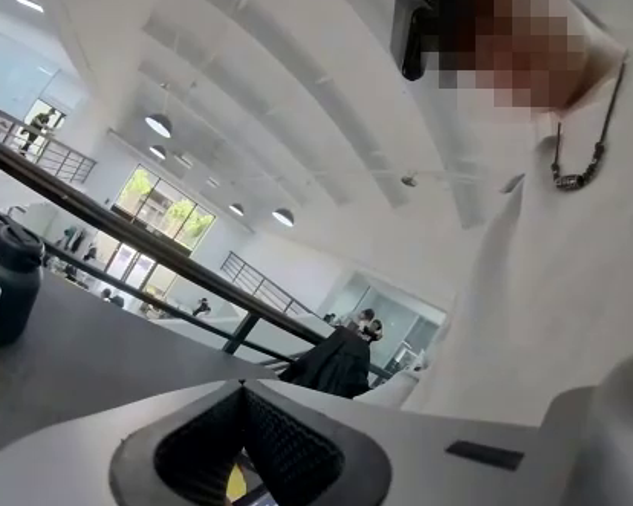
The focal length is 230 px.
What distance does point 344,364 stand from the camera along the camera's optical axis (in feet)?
3.91

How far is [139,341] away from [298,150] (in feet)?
13.51

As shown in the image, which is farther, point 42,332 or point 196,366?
point 196,366

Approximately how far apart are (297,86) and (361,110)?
899 millimetres

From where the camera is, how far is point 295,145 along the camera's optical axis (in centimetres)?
396.2

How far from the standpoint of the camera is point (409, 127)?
2758mm

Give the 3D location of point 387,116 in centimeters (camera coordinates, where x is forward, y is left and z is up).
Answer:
(277.2, -95.6, 167.6)

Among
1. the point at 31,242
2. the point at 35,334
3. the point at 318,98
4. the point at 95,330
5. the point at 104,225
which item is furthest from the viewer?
the point at 318,98

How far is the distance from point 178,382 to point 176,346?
7.13 inches

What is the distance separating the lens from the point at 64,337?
296 millimetres

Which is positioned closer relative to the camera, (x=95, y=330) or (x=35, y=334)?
(x=35, y=334)

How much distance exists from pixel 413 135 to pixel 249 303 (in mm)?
2927

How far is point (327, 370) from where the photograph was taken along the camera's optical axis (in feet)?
3.74

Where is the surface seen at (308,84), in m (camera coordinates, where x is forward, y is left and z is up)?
(2.651, -0.009, 2.134)

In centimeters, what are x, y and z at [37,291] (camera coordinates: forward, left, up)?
(21.3, 48.4, -6.4)

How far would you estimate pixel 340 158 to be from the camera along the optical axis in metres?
3.84

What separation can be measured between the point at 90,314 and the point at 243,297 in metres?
0.65

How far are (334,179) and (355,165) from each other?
63.3cm

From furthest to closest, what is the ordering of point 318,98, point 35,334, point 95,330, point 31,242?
1. point 318,98
2. point 95,330
3. point 35,334
4. point 31,242

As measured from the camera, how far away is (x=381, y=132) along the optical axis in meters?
3.03

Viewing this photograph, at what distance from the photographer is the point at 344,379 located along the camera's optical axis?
1.17 metres

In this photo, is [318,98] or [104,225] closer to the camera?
[104,225]

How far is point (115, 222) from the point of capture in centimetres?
56.7
